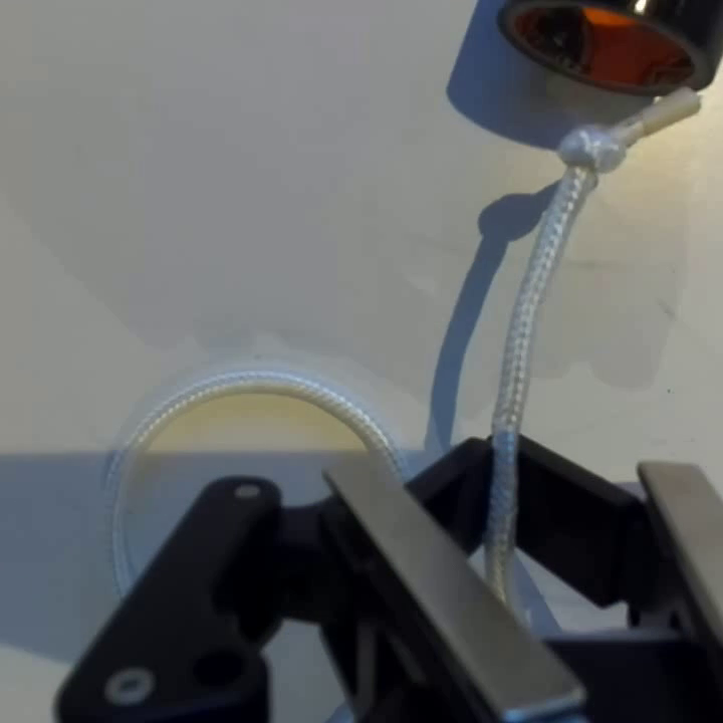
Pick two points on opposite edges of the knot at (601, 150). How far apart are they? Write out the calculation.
Real span ≈ 1.4 cm
Opposite edges: (563, 141), (625, 156)
Apparent span = √((625 - 563)² + (156 - 141)²) = 64 px
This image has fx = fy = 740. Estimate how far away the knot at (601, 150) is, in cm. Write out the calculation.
Depth = focal length × real span / apparent span = 740 × 1.4 / 64 = 16.2 cm
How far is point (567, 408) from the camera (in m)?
0.183
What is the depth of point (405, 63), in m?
0.178
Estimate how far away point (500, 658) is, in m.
0.078
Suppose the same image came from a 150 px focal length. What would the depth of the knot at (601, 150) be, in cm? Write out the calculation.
Depth = focal length × real span / apparent span = 150 × 1.4 / 64 = 3.3 cm
